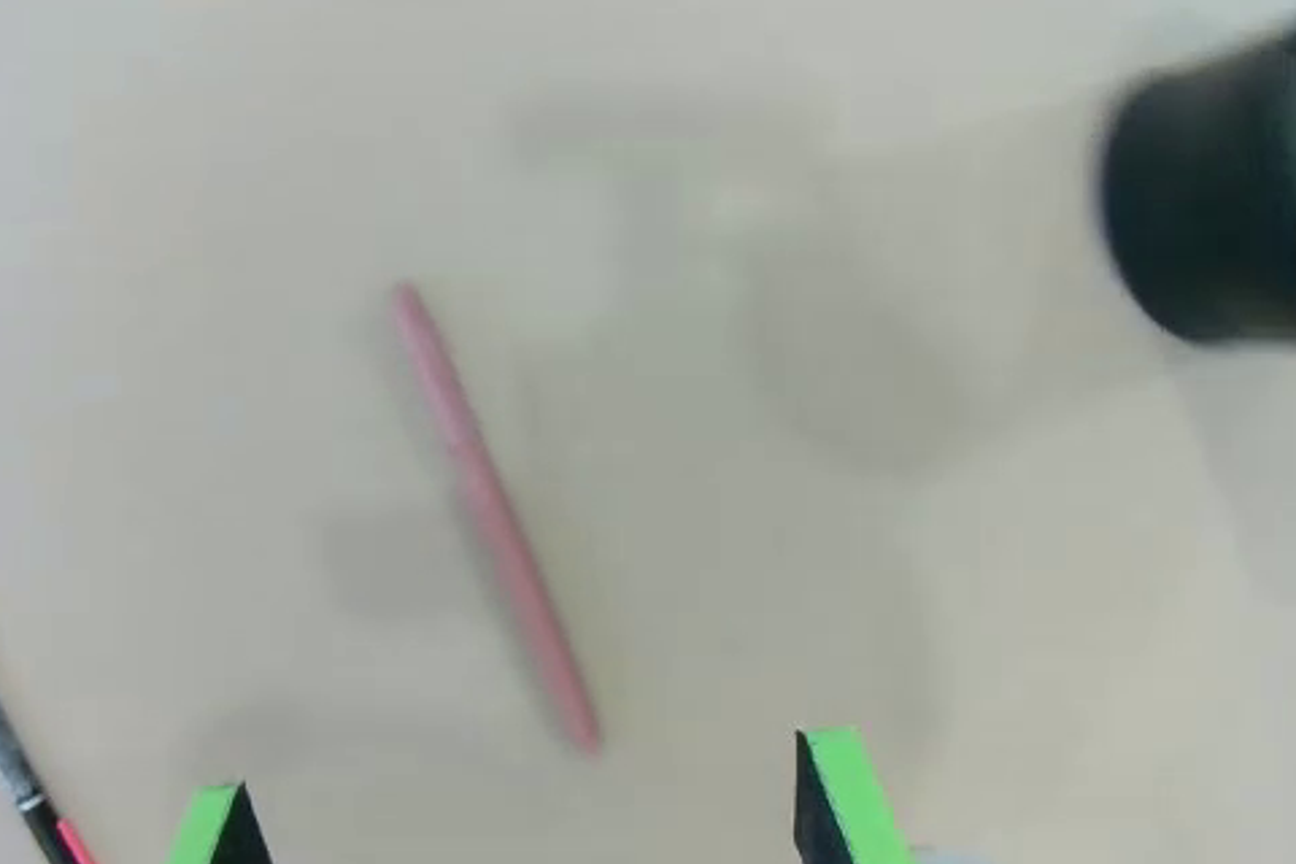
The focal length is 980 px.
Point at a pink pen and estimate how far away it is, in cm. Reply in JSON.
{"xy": [484, 490], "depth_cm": 27.1}
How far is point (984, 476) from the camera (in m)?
0.253
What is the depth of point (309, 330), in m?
0.273
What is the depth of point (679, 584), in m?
0.271
